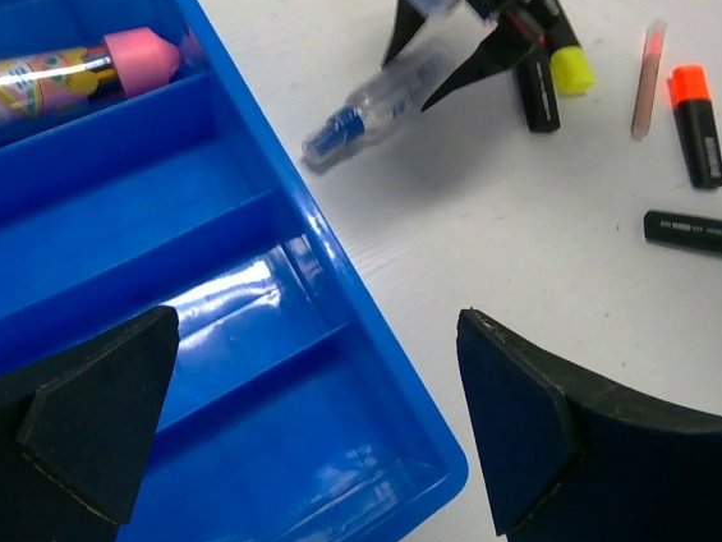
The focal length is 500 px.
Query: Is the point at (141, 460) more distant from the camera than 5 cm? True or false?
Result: True.
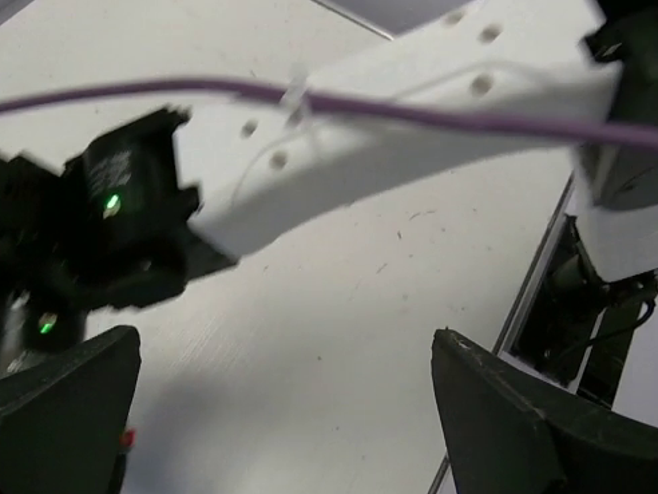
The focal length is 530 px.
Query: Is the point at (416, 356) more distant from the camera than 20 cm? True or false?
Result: True.
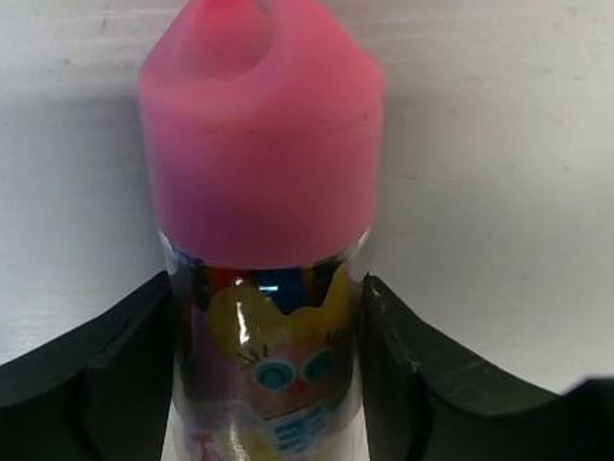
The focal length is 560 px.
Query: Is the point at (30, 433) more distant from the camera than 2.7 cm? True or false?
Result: True.
